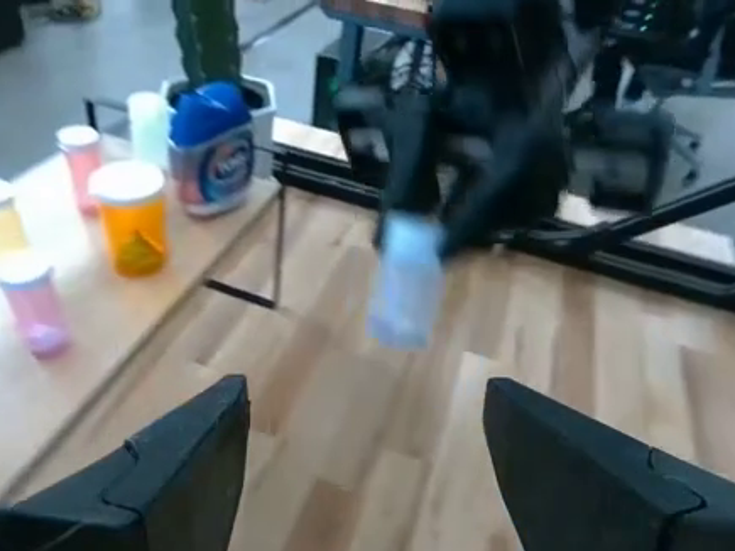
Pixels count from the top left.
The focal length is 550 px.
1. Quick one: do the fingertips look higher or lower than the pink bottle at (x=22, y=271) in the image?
Lower.
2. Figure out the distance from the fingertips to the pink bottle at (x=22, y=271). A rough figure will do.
25 cm.
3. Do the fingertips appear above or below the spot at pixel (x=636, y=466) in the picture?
Above.
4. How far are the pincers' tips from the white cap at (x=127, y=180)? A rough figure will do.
30 cm.
